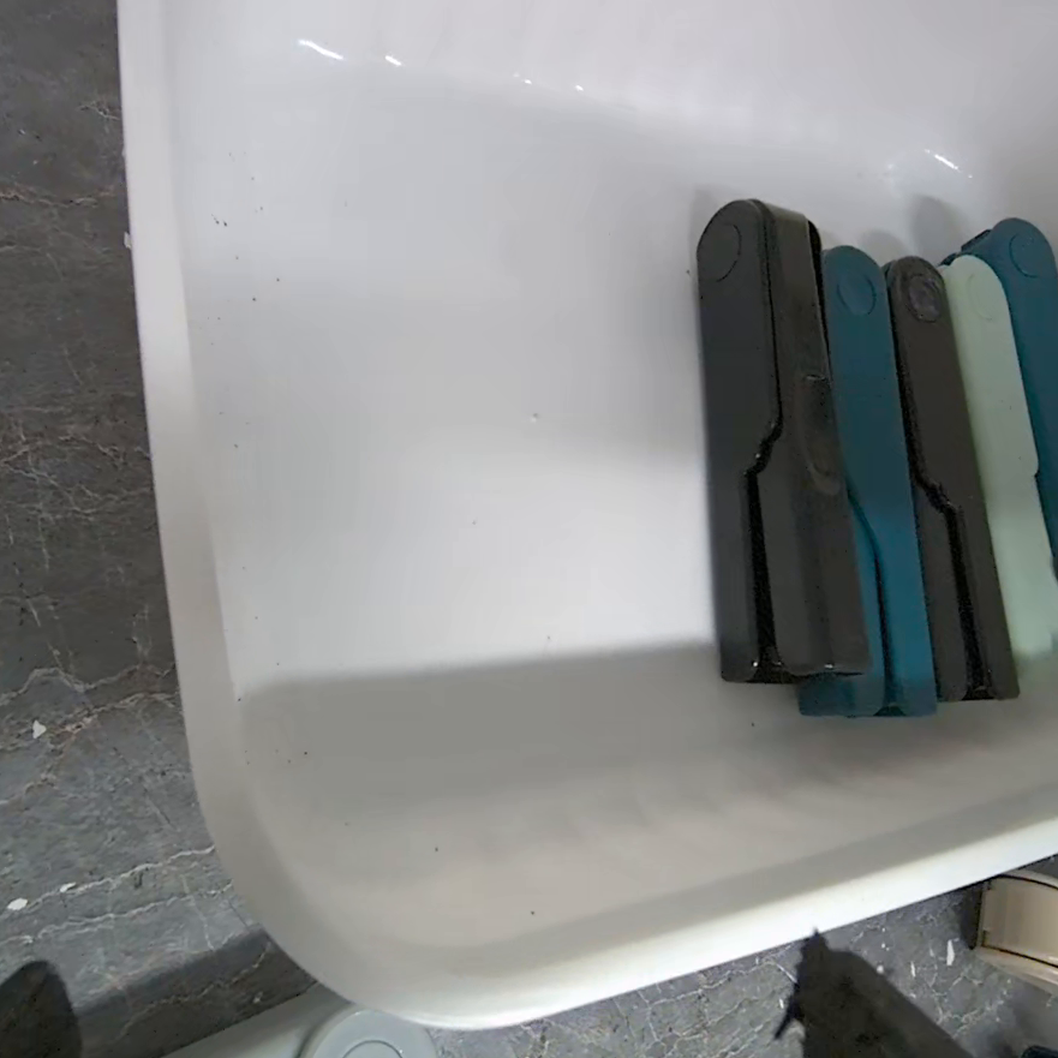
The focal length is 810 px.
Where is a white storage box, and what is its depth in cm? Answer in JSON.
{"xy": [456, 88], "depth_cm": 24.5}
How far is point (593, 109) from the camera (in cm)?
26.3
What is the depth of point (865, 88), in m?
0.294
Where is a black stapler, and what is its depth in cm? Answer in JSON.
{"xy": [793, 622], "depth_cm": 22.4}
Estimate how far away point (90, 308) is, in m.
0.202
